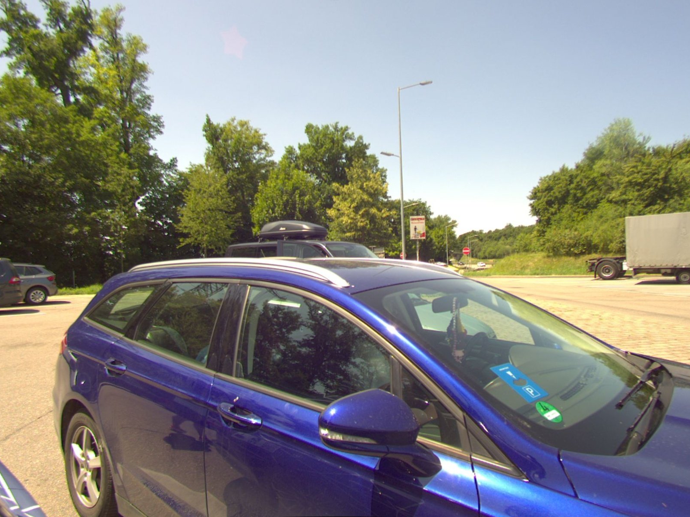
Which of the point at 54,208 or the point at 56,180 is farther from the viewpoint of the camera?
the point at 54,208

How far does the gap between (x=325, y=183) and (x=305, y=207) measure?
39287mm

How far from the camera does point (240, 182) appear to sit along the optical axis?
44.7m

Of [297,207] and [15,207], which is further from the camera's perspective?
[297,207]

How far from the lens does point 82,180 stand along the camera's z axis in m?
25.1

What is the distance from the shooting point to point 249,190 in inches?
1961

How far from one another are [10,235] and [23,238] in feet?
3.01

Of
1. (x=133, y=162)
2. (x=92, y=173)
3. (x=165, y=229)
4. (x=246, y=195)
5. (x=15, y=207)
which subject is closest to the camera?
(x=15, y=207)

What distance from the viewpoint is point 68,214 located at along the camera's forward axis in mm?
24819

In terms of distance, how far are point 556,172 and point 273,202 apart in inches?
1350

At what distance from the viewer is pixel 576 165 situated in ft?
163

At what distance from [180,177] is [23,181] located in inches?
988

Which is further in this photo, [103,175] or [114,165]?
[114,165]

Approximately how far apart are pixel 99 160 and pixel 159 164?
14114mm

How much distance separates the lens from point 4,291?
42.3 feet

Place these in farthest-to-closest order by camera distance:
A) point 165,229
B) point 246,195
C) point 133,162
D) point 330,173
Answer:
point 330,173
point 246,195
point 165,229
point 133,162

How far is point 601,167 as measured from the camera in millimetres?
47869

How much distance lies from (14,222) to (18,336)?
737 inches

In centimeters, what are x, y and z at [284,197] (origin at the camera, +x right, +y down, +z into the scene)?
(-491, -473, 3459)

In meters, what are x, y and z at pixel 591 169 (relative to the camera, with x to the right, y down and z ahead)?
(27.91, -9.77, 49.38)

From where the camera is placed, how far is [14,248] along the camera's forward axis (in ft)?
82.1

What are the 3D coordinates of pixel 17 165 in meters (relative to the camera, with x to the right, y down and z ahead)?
(-17.98, -4.97, 23.23)

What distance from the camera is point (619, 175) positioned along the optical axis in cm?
4453
